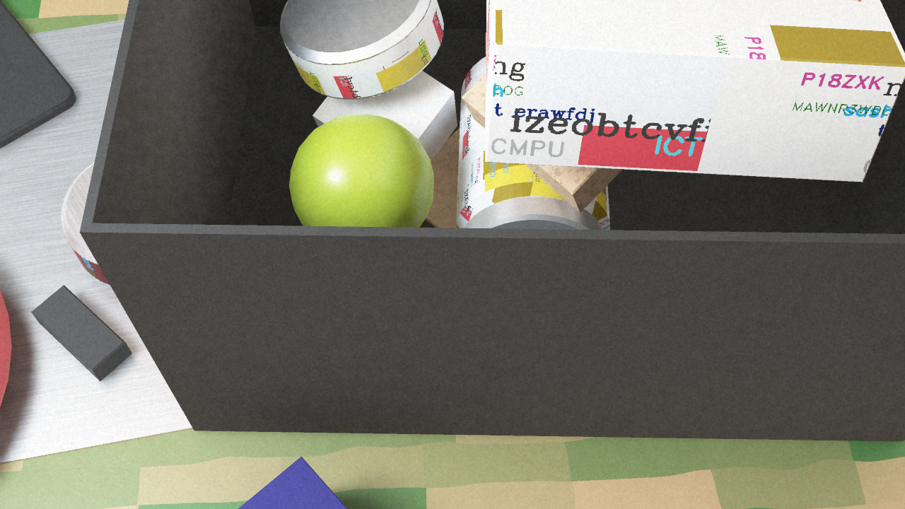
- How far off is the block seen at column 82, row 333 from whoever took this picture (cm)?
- about 63.6 centimeters
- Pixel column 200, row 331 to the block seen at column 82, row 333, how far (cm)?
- about 15.8 centimeters
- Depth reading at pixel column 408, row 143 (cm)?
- about 55.0 centimeters
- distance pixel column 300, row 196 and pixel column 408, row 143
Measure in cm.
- about 6.0 centimeters
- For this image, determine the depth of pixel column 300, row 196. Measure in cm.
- about 54.8 centimeters
